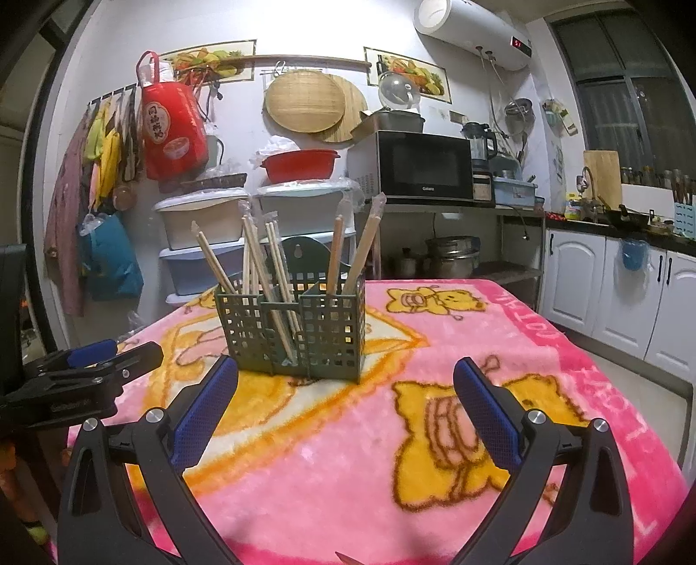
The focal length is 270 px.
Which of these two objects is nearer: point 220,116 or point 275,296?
point 275,296

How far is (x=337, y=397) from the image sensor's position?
10.50 inches

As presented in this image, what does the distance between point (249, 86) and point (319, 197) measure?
0.758 m

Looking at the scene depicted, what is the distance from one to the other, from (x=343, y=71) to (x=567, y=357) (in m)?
1.492

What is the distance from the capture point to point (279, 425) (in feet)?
0.739

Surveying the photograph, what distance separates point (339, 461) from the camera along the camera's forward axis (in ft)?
0.597

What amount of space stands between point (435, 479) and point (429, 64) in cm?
190.8

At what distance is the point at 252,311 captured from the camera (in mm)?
293

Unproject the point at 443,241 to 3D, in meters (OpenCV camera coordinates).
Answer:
(0.424, -0.192, 1.090)

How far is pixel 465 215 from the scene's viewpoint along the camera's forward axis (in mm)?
1489

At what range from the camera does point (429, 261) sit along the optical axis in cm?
118.8

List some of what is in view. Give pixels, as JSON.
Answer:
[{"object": "pink plush cartoon blanket", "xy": [479, 357]}]

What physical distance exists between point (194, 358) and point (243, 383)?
0.381 feet

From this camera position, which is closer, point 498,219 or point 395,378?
point 395,378

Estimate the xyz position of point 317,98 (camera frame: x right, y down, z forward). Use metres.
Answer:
(-0.132, -0.882, 1.030)

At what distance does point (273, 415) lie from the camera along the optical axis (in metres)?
0.239

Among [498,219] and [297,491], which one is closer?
[297,491]

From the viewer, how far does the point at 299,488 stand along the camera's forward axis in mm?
155
